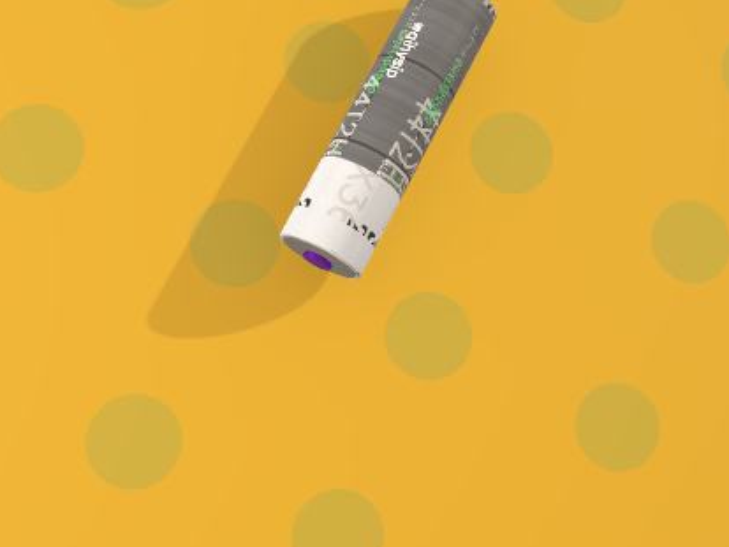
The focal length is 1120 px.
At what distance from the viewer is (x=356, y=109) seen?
22.8 cm

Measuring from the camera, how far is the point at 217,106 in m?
0.239

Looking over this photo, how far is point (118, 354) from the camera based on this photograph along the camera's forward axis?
22.8 cm

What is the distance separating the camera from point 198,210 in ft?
0.771

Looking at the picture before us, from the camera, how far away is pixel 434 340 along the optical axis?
0.237 meters

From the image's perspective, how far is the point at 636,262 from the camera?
24.5 cm

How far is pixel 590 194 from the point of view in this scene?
0.809 feet

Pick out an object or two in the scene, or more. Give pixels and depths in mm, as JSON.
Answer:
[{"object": "battery", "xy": [390, 125], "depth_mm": 224}]
